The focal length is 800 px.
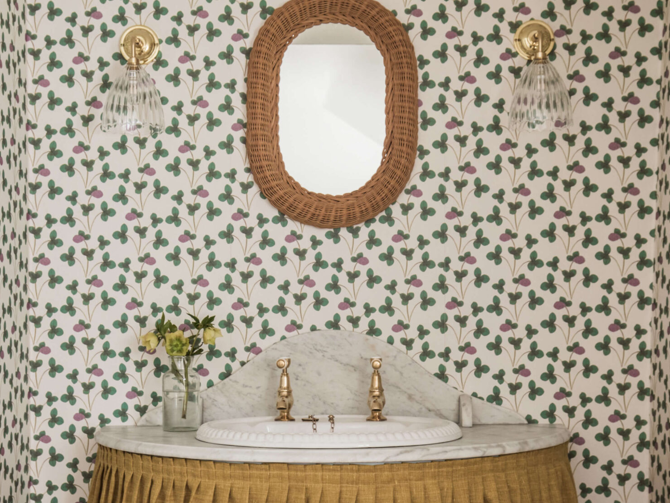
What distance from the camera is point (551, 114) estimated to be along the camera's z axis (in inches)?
101

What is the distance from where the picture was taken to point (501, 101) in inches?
112

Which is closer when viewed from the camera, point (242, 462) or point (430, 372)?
point (242, 462)

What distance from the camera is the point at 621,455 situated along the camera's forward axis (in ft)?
9.12

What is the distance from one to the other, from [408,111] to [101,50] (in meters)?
1.11

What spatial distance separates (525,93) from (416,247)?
0.63 m

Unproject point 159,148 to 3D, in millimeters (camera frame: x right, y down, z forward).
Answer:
(-622, -363, 2871)

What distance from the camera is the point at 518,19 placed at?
2.87 m

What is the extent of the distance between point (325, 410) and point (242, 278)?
0.54 meters

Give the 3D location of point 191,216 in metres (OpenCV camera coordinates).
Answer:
(-0.51, -0.12, 2.86)

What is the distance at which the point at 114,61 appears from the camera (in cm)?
290

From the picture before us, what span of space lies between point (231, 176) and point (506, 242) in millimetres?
997

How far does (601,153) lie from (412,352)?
3.18ft

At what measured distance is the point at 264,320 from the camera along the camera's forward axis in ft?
9.27

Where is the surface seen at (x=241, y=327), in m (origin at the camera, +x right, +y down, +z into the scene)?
(-0.33, 0.27, 2.83)

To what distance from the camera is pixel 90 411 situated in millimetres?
2828

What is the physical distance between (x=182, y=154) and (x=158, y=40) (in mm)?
409

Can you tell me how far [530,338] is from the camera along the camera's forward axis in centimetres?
281

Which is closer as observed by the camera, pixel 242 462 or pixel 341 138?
pixel 242 462

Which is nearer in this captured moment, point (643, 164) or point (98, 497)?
point (98, 497)

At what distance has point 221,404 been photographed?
110 inches
